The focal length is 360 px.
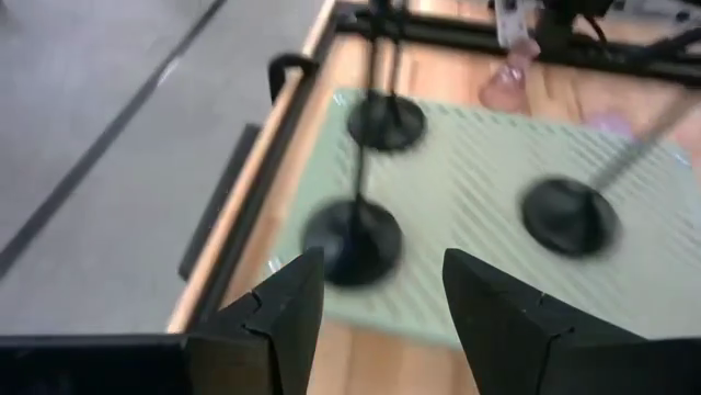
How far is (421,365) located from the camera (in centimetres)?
32.7

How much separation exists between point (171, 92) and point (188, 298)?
1.761m

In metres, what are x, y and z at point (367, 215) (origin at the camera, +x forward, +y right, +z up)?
(0.235, 0.009, -0.009)

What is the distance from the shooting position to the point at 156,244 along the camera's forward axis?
130.6 centimetres

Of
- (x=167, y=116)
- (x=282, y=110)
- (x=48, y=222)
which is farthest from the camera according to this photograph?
(x=167, y=116)

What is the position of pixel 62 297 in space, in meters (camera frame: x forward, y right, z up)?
(1.181, -0.978, -0.325)

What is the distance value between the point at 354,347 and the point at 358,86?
15.20 inches

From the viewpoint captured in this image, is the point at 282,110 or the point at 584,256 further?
the point at 282,110

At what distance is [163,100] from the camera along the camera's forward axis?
175.5 cm

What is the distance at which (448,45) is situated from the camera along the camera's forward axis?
61.5 cm

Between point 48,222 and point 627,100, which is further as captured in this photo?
point 48,222

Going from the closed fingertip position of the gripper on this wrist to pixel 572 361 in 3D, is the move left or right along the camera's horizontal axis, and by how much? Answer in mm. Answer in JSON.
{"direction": "right", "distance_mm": 23}

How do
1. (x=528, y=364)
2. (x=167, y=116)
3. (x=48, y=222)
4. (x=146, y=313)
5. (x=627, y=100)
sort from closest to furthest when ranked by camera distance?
1. (x=528, y=364)
2. (x=627, y=100)
3. (x=146, y=313)
4. (x=48, y=222)
5. (x=167, y=116)

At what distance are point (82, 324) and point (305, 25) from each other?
6.228 feet

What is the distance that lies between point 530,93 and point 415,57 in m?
0.195

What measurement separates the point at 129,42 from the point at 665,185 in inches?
98.70

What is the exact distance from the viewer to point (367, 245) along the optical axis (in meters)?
0.224

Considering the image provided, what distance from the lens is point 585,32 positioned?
618 millimetres

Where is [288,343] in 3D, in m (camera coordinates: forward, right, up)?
(0.069, -0.013, -0.028)

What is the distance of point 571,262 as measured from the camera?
24.1 centimetres

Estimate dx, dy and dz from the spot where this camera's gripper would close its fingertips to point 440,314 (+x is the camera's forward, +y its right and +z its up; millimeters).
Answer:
(109, 44, -51)

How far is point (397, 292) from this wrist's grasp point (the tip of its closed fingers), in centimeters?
12.3

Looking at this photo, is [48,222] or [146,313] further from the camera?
[48,222]

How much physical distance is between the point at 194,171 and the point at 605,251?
1530mm

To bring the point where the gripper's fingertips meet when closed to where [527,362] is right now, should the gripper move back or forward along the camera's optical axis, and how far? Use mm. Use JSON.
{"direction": "back", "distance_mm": 45}

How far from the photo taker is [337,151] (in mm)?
289

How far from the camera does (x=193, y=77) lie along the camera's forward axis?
6.114 ft
